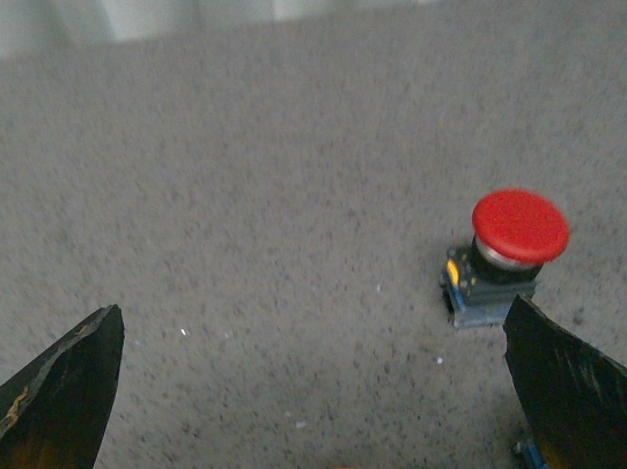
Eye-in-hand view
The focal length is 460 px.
Query: depth of the red button
[centimetres]
Result: About 19.2cm.
Query: To pick up the red button, how wide is it across? [centimetres]
Result: Best guess: 3.8cm.
